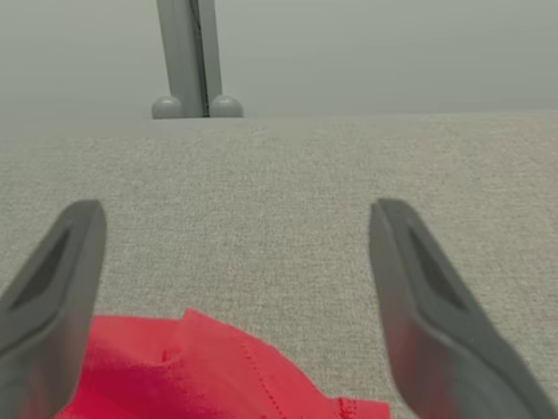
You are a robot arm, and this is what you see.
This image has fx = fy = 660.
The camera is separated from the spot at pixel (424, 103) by 77.6 centimetres.
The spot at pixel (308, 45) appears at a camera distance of 74.1 centimetres.
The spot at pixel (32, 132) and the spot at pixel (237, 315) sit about 25.0 centimetres from each other.
